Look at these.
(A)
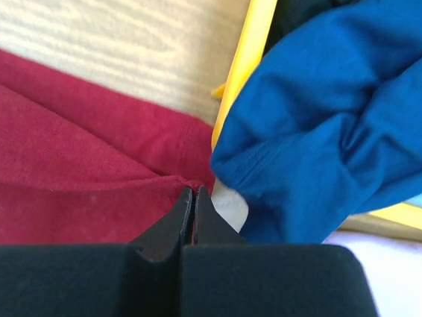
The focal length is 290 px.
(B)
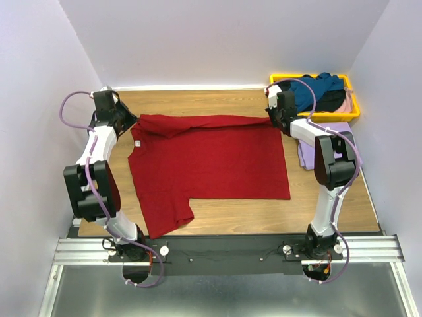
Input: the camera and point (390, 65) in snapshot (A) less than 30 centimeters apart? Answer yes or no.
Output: yes
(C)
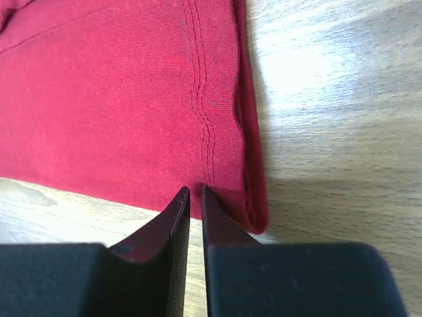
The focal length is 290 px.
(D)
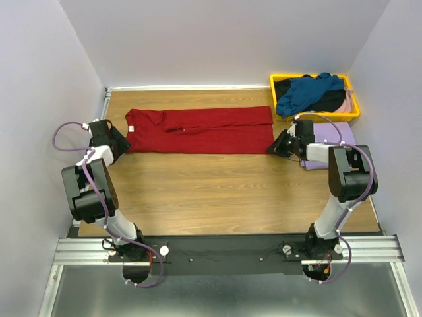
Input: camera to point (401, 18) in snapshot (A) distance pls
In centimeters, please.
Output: I'd say 14.1 centimeters.
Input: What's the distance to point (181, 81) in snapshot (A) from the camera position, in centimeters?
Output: I'd estimate 19.8 centimeters.
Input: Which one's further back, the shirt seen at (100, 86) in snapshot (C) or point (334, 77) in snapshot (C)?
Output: The shirt seen at (100, 86) in snapshot (C).
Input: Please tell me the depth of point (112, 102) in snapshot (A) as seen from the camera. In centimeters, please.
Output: 18.5 centimeters, roughly.
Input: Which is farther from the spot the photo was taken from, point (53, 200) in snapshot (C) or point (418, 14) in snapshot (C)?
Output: Farther: point (53, 200) in snapshot (C)
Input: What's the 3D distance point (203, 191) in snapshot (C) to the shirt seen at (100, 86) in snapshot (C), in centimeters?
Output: Best guess: 9.7 centimeters.
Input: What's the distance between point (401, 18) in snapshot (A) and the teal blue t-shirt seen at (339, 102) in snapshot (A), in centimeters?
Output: 4.9 centimeters
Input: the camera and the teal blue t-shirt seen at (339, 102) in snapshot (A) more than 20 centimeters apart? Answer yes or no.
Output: no
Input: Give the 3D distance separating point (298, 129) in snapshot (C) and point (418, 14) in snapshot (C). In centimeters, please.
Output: Best guess: 5.1 centimeters.
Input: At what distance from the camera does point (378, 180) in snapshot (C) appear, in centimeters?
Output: 10.3 centimeters from the camera.
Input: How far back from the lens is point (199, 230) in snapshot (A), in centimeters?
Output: The camera is 9.1 centimeters from point (199, 230) in snapshot (A).
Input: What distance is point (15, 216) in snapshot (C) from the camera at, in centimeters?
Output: Roughly 36.4 centimeters from the viewpoint.
